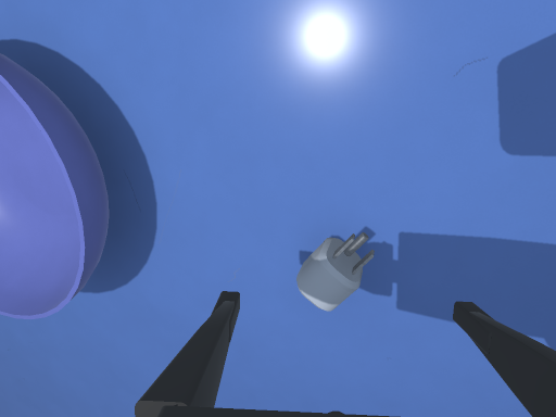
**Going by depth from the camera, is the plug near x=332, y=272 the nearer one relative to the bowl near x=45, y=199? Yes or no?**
Yes.

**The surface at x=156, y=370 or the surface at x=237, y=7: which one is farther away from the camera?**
The surface at x=156, y=370.

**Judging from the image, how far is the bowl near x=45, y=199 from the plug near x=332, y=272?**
22.6 centimetres.

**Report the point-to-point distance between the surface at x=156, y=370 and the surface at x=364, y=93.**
28.0 centimetres.

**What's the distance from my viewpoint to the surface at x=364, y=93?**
17.5 centimetres.

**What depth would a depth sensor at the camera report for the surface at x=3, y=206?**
27.9 centimetres.

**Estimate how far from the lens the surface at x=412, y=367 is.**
22.5 centimetres.

